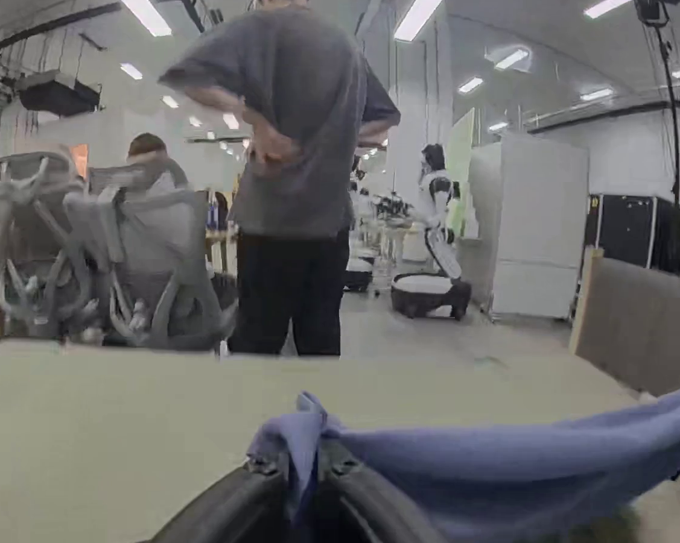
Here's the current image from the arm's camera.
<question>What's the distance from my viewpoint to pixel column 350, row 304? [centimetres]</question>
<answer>~328 cm</answer>
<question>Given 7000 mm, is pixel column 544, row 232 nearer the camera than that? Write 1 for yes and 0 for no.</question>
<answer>1</answer>
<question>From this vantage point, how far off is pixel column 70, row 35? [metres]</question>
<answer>~4.18 m</answer>
